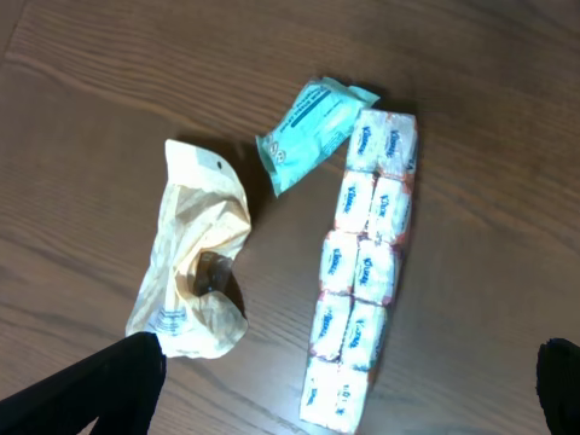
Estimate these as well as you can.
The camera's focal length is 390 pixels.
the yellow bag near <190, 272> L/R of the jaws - left
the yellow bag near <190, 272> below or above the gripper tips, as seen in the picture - above
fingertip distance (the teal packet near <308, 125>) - 0.300 meters
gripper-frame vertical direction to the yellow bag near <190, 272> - down
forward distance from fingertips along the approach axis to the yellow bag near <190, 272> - 0.239 meters
